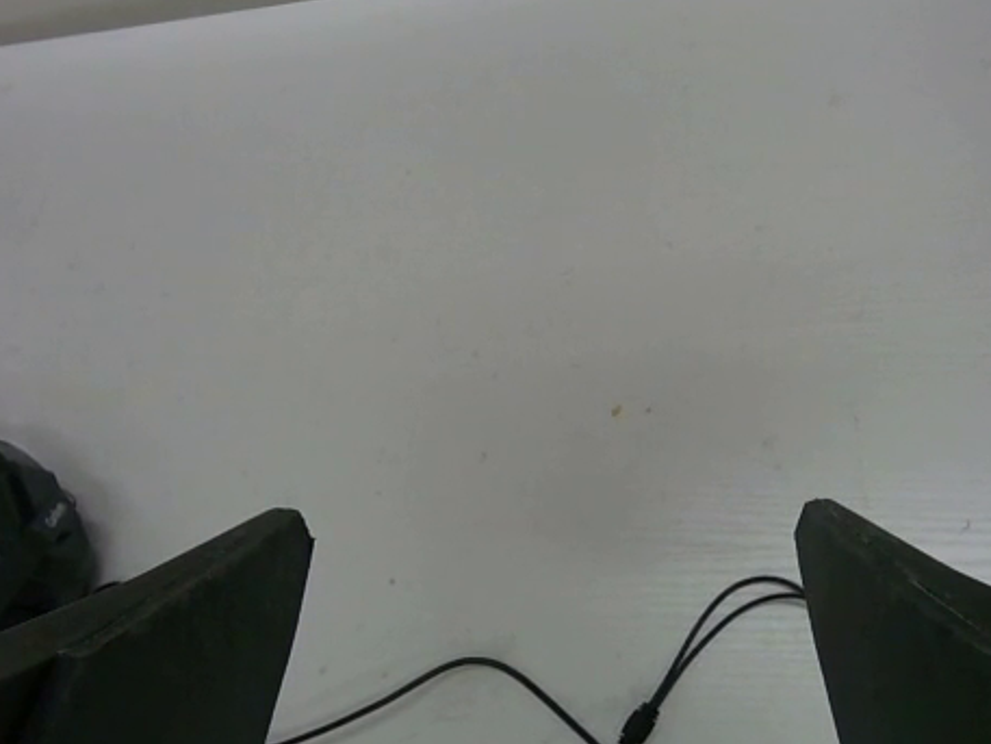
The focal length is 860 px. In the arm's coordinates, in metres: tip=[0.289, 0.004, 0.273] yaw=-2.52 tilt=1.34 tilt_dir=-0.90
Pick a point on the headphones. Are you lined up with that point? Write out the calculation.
Headphones: at (5, 545)
Going straight down, the gripper lands at: (704, 708)
Error right in the picture ≈ -0.326 m
Error up in the picture ≈ 0.079 m
Picture right, in the arm's axes = (cos(yaw), sin(yaw)) = (cos(-2.52), sin(-2.52)) = (-0.813, -0.582)
Picture up, in the arm's axes = (-sin(yaw), cos(yaw)) = (0.582, -0.813)
Move = error right × picture right + error up × picture up = -0.326 × (-0.813, -0.582) + 0.079 × (0.582, -0.813) = (0.311, 0.126) m
Target = tip + move = (0.289, 0.004) + (0.311, 0.126) = (0.600, 0.130) m
Length of the move = √(0.311² + 0.126²) = 0.336 m
Lined up (within 0.02 m)? 0.336 ≥ 0.02, so no
